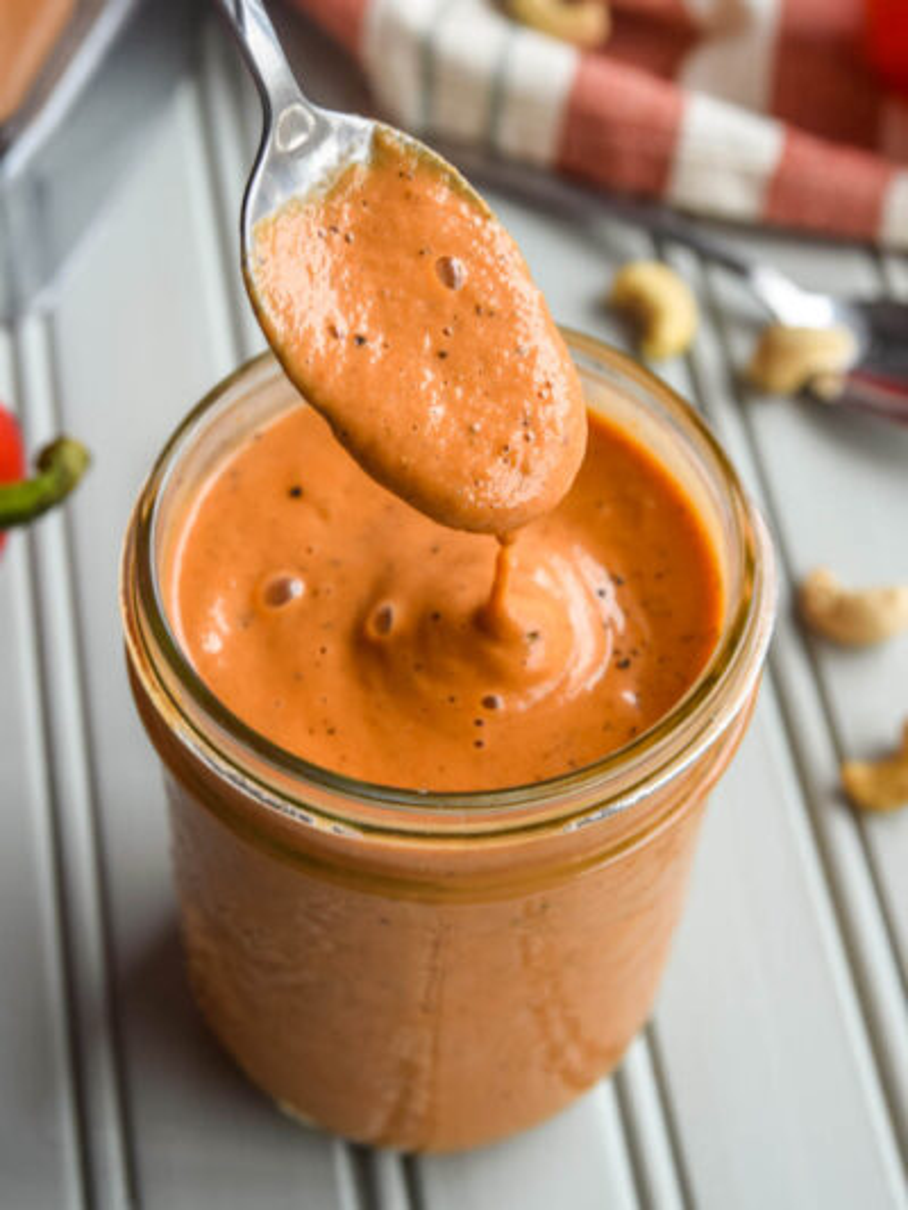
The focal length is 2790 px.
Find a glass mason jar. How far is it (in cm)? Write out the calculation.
Position in the image: (436, 886)
Opposite edges: (348, 1131), (586, 341)
Apparent size = √((586 - 348)² + (1131 - 341)²) = 825 px
Actual size ≈ 11.5 cm
Distance = focal length × actual size / apparent size = 2790 × 11.5 / 825 = 38.9 cm
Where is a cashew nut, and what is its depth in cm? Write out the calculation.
Position in the image: (802, 359)
Opposite edges: (747, 366), (856, 353)
Apparent size = √((856 - 747)² + (366 - 353)²) = 110 px
Actual size ≈ 2.1 cm
Distance = focal length × actual size / apparent size = 2790 × 2.1 / 110 = 53.3 cm
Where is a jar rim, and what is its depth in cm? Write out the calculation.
Position in the image: (471, 807)
Opposite edges: (144, 684), (761, 661)
Apparent size = √((761 - 144)² + (684 - 661)²) = 617 px
Actual size ≈ 8.0 cm
Distance = focal length × actual size / apparent size = 2790 × 8.0 / 617 = 36.2 cm
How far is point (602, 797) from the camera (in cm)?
36.0
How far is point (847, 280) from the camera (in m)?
0.550
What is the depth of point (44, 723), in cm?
48.2
